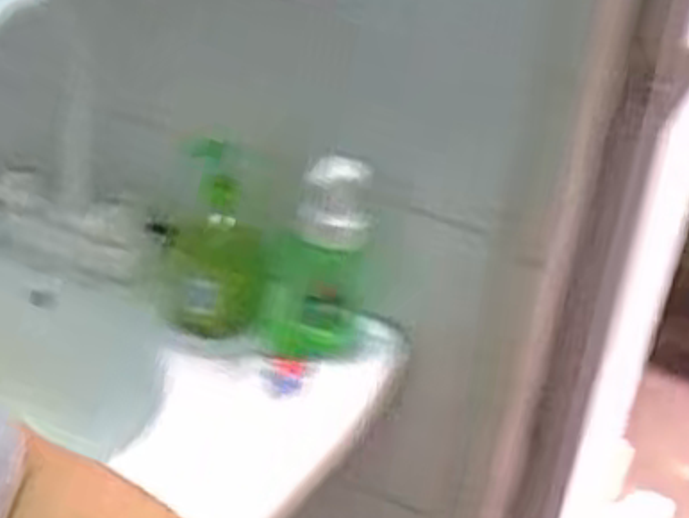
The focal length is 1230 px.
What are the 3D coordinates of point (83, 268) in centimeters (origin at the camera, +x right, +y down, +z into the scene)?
(-23.6, 0.9, 111.9)

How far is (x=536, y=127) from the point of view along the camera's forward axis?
1.196 meters

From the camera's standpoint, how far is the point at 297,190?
0.984 meters

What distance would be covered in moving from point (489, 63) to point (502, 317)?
0.243m

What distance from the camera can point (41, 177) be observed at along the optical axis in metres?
1.145

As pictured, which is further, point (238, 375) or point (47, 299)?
point (47, 299)

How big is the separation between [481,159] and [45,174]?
436 millimetres

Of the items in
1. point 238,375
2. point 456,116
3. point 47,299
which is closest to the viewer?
point 238,375

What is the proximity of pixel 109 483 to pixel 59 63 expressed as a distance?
0.779 metres

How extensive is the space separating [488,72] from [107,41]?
1.214 ft

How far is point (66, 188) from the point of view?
113.3cm

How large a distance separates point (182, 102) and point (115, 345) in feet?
0.730

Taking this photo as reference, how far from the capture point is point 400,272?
1.179 meters

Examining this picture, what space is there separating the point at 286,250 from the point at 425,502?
333 millimetres

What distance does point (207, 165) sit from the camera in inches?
40.74

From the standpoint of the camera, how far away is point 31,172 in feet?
3.746

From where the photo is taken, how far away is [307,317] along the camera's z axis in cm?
101.5

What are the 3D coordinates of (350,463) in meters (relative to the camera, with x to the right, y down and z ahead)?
(0.006, 0.191, 1.162)

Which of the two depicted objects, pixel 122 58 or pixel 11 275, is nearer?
pixel 122 58

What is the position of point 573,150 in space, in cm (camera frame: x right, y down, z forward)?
(22.3, -10.5, 119.0)

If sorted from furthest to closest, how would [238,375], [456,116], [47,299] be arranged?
[456,116]
[47,299]
[238,375]

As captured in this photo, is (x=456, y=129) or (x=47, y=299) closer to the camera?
(x=47, y=299)

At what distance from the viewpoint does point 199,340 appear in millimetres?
1055
